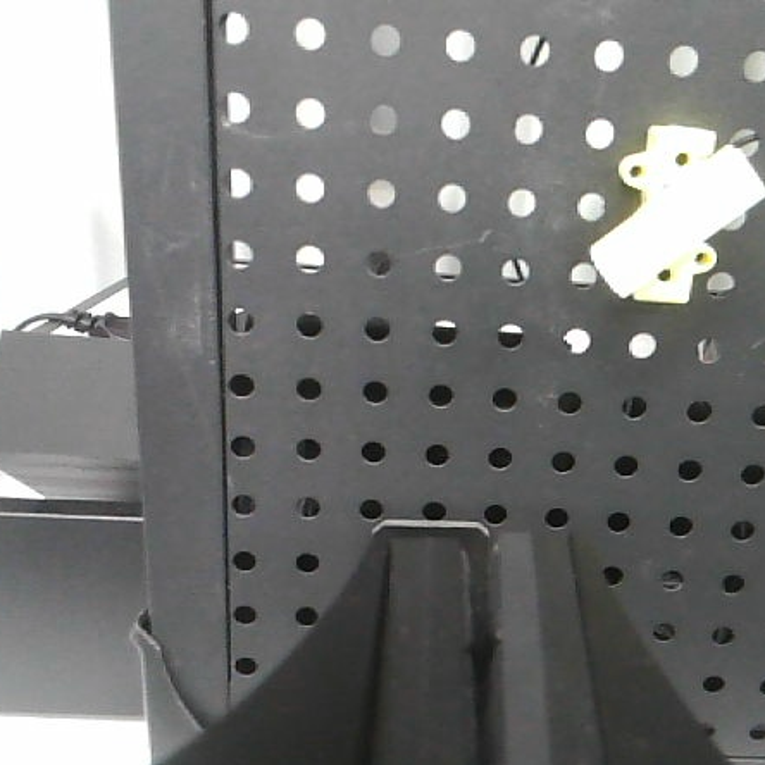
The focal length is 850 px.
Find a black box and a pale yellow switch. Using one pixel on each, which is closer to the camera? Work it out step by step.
Black box: pixel (49, 416), depth ≈ 24.9 cm
Pale yellow switch: pixel (674, 221), depth ≈ 17.3 cm
Depths: 17.3 < 24.9
Answer: pale yellow switch
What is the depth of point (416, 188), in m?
0.185
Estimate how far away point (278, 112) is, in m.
0.180
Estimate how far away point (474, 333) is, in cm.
19.6
